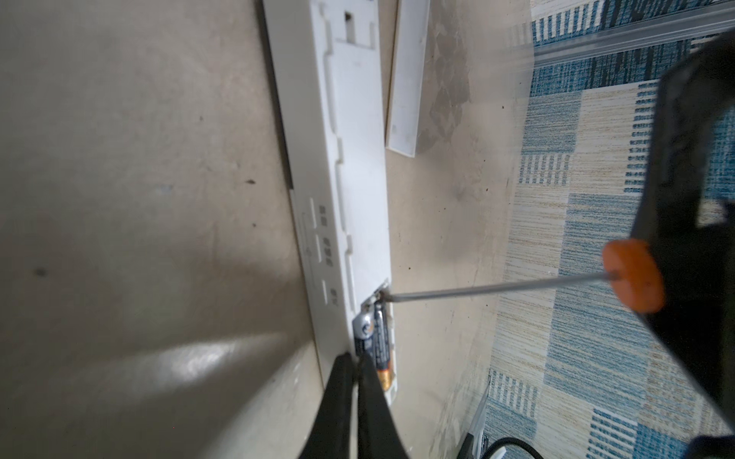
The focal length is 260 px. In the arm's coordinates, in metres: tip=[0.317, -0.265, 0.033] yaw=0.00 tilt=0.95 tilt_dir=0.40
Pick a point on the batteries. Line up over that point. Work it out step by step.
Batteries: pixel (378, 341)
Spot straight below the gripper: (312, 349)
Gap right in the picture ≈ 0.008 m
Gap up in the picture ≈ 0.009 m
Picture right, in the arm's axes = (cos(yaw), sin(yaw)) = (cos(0.00), sin(0.00)) = (1.000, 0.000)
Picture up, in the arm's axes = (-sin(yaw), cos(yaw)) = (0.000, 1.000)
Move = gap right · picture right + gap up · picture up = 0.008 · (1.000, 0.000) + 0.009 · (0.000, 1.000) = (0.008, 0.009) m
Goal = tip + move = (0.317, -0.265) + (0.008, 0.009) = (0.325, -0.256) m
Length of the move = √(0.008² + 0.009²) = 0.012 m
Lined up already (within 0.02 m)? 0.012 < 0.02, so yes
